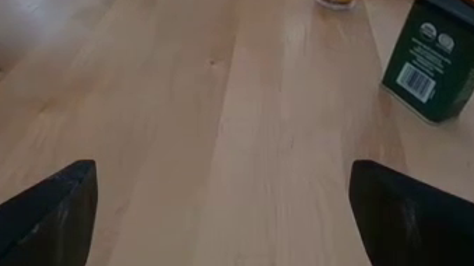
Teleop check — nudging the hand 52 cm forward, would it still be short of the dark green tin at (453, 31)? (yes/no)
No.
By how much, and which way, is the dark green tin off to the side of the gripper?
Laterally, the dark green tin lies away from the gripper tips by 17.5 cm to the right.
